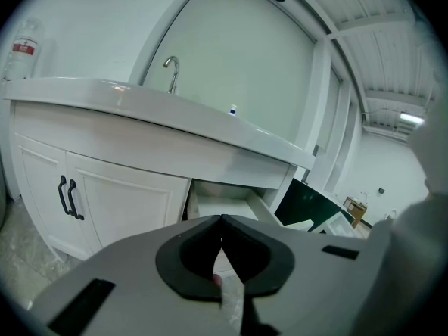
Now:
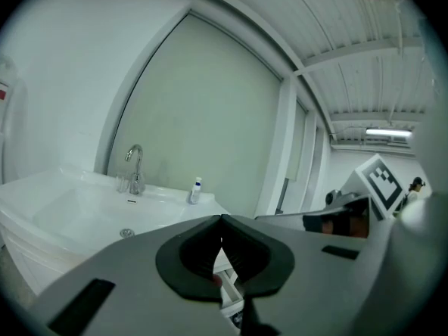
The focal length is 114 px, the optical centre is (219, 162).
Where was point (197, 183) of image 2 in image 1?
[232, 111]
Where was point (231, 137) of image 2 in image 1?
[264, 84]
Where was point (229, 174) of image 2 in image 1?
[261, 122]
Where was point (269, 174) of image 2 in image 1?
[300, 133]
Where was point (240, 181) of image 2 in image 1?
[271, 133]
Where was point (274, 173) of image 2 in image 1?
[306, 132]
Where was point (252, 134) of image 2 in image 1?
[285, 86]
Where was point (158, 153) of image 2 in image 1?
[190, 88]
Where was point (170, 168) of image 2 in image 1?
[201, 104]
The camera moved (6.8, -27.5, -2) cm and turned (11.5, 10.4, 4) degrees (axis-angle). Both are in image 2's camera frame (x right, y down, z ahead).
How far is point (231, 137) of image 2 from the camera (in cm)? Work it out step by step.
Same point in image 1: (264, 84)
Lens distortion: too large to triangulate
Estimated depth ≈ 101.4 cm
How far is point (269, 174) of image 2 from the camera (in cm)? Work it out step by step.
Same point in image 1: (300, 133)
Lens distortion: too large to triangulate
Estimated depth ≈ 128.4 cm
